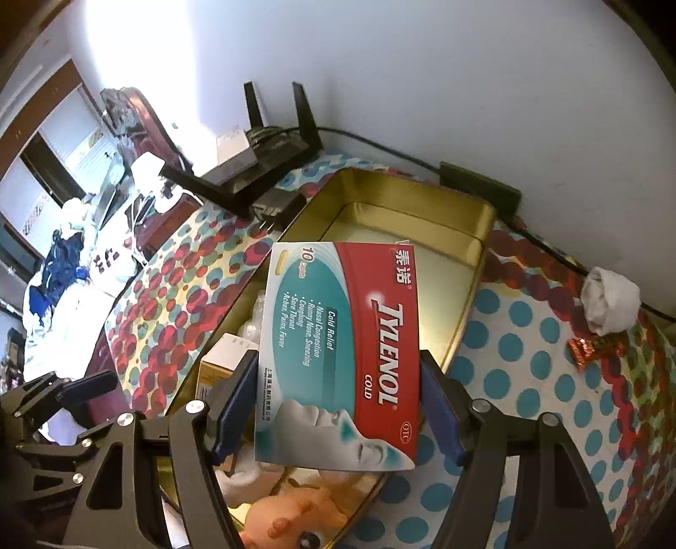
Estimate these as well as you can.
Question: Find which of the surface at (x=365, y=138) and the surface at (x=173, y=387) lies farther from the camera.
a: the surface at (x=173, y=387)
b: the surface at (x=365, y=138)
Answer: b

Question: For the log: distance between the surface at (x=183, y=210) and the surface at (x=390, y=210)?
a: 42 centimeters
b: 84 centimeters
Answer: b

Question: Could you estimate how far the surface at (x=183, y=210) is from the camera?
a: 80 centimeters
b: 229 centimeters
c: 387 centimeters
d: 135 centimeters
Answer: a

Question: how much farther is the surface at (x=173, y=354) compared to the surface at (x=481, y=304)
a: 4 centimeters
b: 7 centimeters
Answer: a

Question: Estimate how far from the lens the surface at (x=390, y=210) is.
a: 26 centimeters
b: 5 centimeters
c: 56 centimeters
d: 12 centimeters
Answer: a

